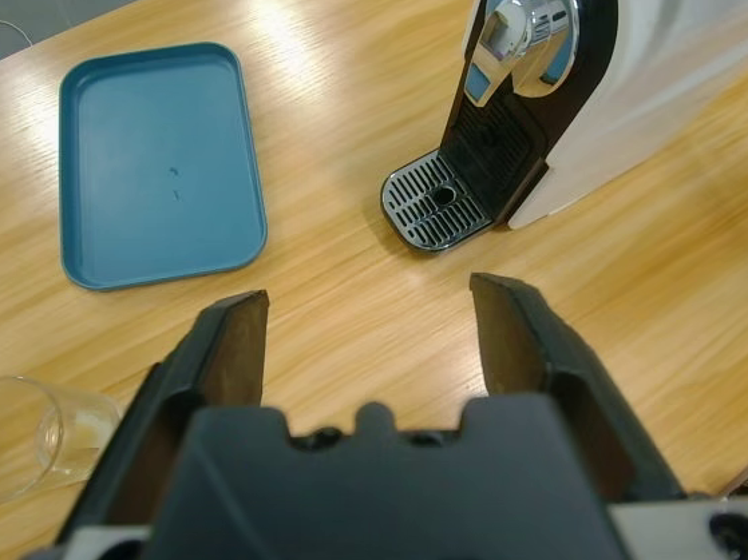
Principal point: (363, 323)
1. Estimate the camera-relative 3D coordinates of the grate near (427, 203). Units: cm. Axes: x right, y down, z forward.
5.4, -10.2, 33.9
